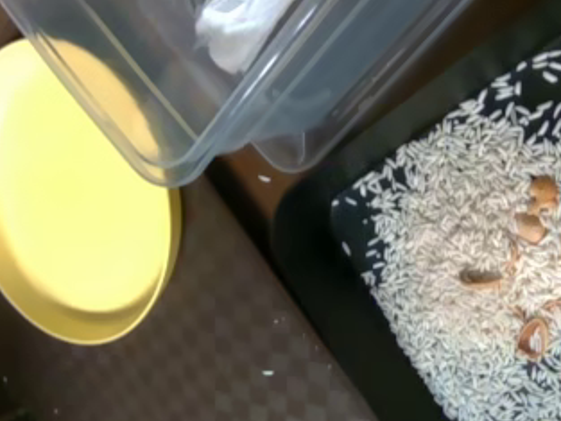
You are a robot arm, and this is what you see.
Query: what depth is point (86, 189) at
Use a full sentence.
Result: The estimated depth of point (86, 189) from the camera is 37.2 centimetres.
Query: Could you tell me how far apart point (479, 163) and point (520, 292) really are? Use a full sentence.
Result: In the real scene, point (479, 163) and point (520, 292) are separated by 5.9 centimetres, point to point.
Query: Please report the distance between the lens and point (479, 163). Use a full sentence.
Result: Seen from the camera, point (479, 163) lies at a depth of 24.6 centimetres.
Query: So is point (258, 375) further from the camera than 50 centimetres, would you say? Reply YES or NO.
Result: NO.
